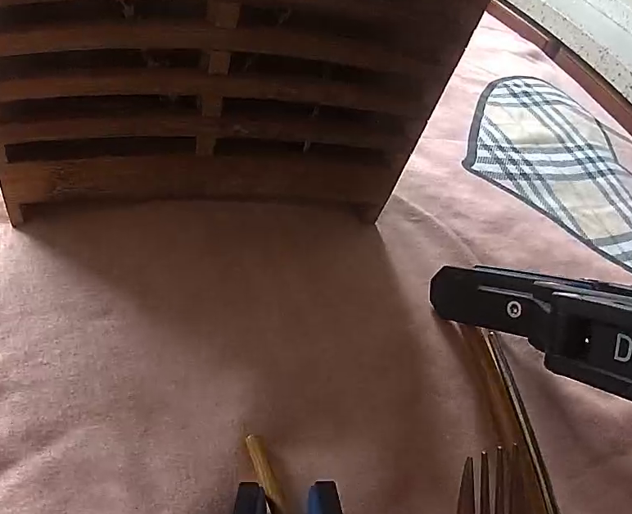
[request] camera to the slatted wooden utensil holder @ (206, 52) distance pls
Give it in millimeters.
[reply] Around 132 mm.
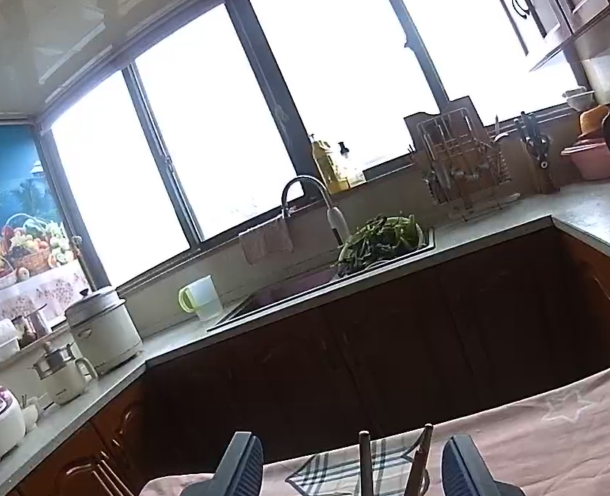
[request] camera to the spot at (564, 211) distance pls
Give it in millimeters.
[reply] Around 1077 mm.
